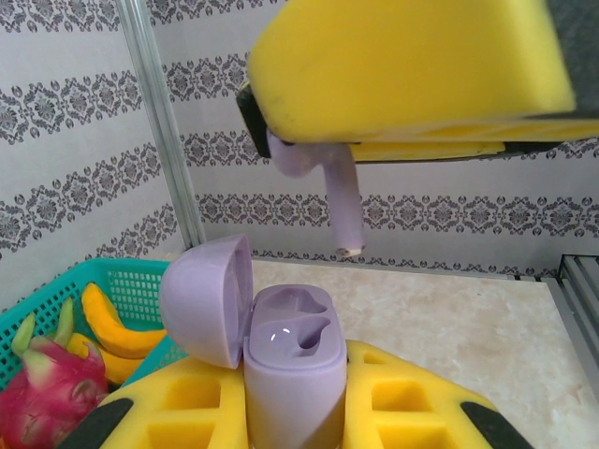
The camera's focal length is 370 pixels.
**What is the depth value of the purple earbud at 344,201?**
6.7cm

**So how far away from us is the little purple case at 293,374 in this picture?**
6.3cm

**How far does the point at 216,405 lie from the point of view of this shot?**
7.1cm

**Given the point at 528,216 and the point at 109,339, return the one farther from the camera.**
The point at 528,216

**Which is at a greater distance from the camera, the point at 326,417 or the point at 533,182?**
The point at 533,182

